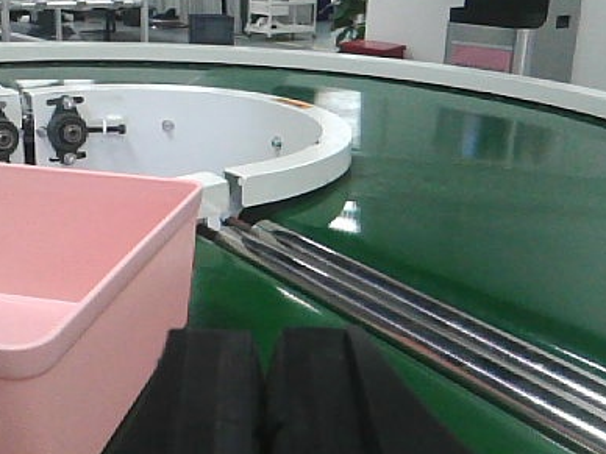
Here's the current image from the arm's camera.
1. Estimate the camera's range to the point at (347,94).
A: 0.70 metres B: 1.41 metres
B
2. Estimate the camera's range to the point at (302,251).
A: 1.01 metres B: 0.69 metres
B
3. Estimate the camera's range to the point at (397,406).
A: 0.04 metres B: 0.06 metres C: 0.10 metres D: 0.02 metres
C
